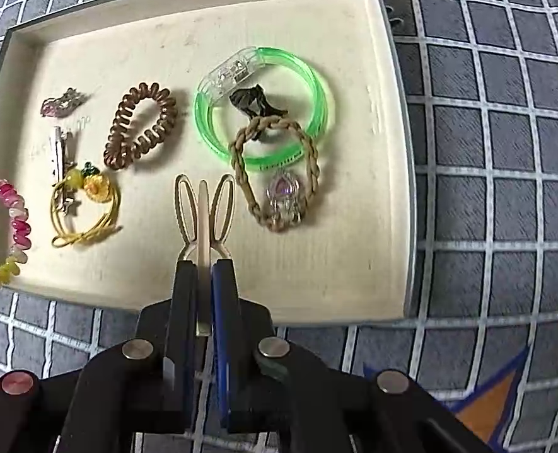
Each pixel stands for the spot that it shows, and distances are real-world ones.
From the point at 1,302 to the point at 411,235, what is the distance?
0.287 metres

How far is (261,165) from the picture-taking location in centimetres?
21.3

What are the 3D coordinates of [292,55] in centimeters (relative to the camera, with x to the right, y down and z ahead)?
(1.1, -10.1, 21.6)

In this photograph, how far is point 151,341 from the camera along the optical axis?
0.084m

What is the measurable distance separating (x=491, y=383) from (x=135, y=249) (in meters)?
0.237

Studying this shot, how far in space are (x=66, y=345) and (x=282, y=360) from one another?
0.708ft

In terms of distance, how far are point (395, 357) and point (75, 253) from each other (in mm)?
212

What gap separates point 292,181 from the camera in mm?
217

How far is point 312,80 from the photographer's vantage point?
212 mm

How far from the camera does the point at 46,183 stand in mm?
244

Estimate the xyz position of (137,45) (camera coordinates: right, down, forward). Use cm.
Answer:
(-10.1, -13.2, 24.8)

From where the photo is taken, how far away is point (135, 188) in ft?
0.764

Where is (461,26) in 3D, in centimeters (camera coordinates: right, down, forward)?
(13.4, -12.9, 22.2)

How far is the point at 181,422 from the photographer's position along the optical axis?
2.71 inches

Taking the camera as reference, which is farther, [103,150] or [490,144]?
[103,150]

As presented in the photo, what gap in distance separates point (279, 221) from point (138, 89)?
5.30 inches

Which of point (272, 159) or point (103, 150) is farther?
point (103, 150)

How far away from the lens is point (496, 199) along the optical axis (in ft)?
0.684

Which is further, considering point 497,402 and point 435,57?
point 435,57

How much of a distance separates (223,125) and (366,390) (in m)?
0.188

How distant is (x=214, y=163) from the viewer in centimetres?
22.8
